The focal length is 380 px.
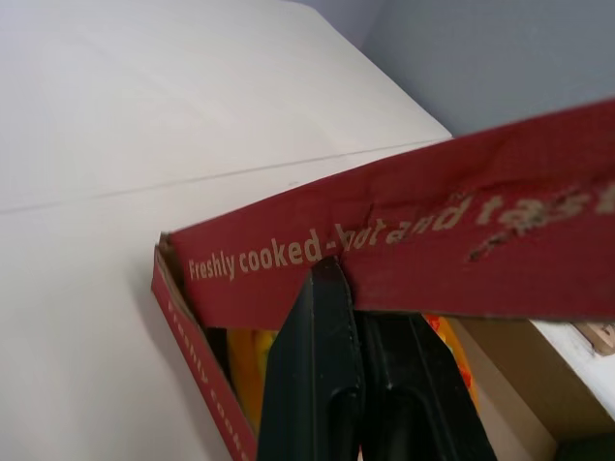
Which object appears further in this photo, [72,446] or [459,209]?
[72,446]

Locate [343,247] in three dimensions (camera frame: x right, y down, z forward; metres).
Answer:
(0.009, 0.004, 0.098)

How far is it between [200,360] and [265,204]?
91 mm

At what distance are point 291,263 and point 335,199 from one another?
27 millimetres

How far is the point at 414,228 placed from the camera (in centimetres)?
7.4

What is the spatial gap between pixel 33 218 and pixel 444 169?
0.709 ft

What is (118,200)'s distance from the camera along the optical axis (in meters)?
0.233

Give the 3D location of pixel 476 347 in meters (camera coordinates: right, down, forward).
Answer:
(0.131, 0.091, 0.293)

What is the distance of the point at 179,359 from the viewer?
18.5 centimetres

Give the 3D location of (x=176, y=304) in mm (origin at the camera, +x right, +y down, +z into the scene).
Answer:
(-60, 34, 177)

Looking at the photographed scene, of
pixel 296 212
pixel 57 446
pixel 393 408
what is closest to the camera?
pixel 393 408

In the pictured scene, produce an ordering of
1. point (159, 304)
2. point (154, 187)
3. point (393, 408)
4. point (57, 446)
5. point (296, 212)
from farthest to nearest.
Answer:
point (154, 187) > point (159, 304) > point (57, 446) > point (296, 212) > point (393, 408)

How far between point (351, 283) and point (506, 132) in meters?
0.039

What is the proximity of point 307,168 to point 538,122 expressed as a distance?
0.294m

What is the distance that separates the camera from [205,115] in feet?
1.094

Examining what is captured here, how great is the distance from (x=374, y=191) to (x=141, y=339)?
14.9 cm

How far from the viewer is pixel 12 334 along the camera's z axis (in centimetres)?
16.0

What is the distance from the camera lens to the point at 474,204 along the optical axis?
0.065 m

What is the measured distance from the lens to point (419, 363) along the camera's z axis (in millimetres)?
62

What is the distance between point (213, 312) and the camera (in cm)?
15.5

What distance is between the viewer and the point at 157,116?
303 mm

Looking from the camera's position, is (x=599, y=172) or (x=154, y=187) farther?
(x=154, y=187)

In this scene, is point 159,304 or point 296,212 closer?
point 296,212
